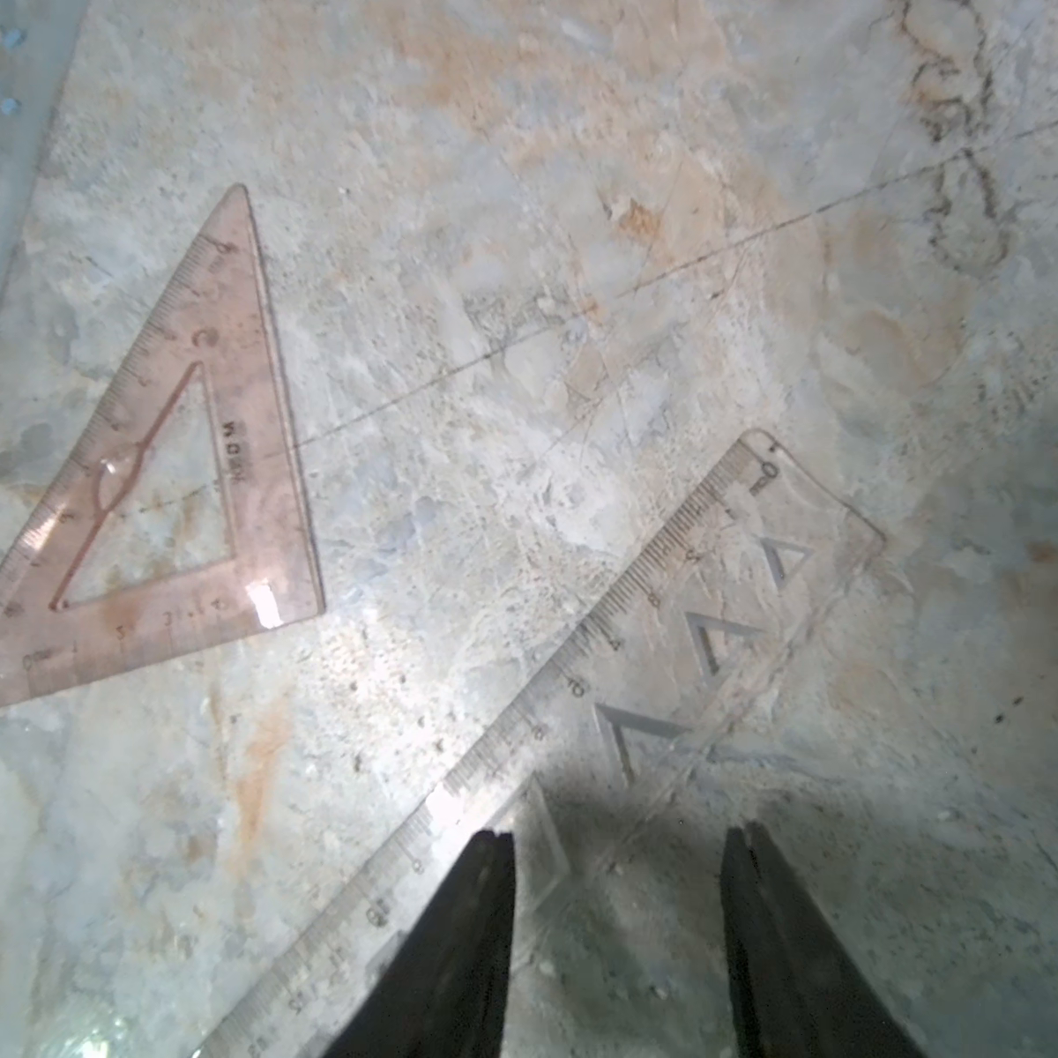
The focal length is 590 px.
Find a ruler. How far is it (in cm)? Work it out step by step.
Position in the image: (730, 585)
Edge pixels: (477, 741), (610, 859)
Size in pixels = sqrt((610 - 477)**2 + (859 - 741)**2) = 178 px
Physical size ~ 3.1 cm
Depth = focal length * physical size / size in pixels = 590 * 3.1 / 178 = 10.3 cm
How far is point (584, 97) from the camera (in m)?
0.119
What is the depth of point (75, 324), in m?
0.125
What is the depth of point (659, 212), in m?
0.116
